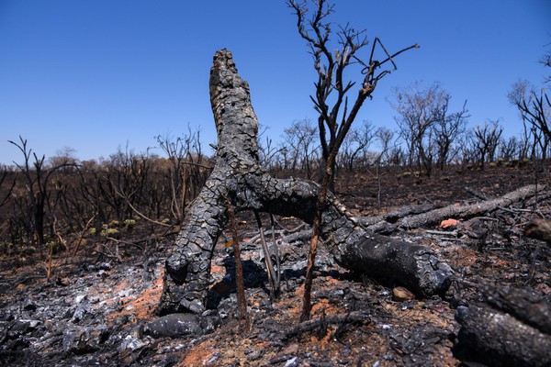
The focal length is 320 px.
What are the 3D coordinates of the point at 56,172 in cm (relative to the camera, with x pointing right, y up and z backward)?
(-2110, 111, -3102)

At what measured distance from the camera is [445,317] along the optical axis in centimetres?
236

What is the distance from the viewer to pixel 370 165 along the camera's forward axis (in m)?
28.8

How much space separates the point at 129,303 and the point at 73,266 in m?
2.80

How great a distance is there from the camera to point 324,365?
1.94 m

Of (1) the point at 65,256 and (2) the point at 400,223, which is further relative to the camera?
(1) the point at 65,256

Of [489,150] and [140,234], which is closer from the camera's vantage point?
[140,234]

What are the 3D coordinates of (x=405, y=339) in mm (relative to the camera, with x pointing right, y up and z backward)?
(843, -1016, -2090)

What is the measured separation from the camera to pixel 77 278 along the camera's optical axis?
516 cm

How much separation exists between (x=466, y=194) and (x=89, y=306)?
9280 millimetres

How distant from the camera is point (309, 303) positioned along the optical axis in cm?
229

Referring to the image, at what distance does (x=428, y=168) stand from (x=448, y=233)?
40.8 feet

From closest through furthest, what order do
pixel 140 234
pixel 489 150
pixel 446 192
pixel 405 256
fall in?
pixel 405 256
pixel 140 234
pixel 446 192
pixel 489 150

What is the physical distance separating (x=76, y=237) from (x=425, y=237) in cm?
813

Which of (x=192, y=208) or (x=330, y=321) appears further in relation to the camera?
(x=192, y=208)

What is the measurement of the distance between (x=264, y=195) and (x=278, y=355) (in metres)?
1.56

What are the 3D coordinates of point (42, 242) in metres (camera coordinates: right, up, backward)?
(-5.81, -1.48, -8.04)

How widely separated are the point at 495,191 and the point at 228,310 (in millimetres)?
9289

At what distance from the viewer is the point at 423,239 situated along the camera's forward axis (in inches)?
188

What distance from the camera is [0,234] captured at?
312 inches

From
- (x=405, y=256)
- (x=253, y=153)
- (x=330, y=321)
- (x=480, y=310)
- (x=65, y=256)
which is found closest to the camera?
(x=480, y=310)

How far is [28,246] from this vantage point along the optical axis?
26.3ft

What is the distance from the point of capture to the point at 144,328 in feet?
9.39
